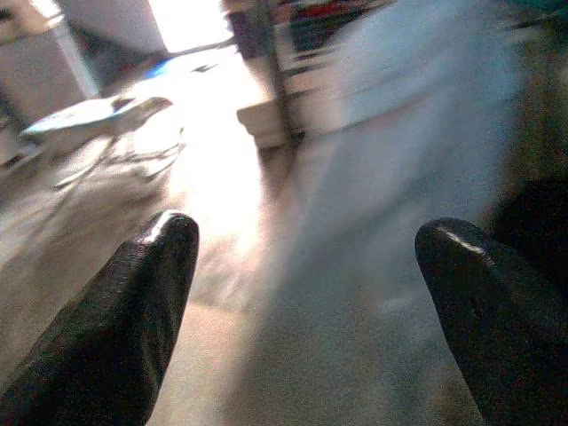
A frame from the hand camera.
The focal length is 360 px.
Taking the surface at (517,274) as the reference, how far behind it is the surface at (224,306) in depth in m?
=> about 0.874 m
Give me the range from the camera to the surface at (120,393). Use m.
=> about 0.060 m
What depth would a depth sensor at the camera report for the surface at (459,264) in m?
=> about 0.079 m
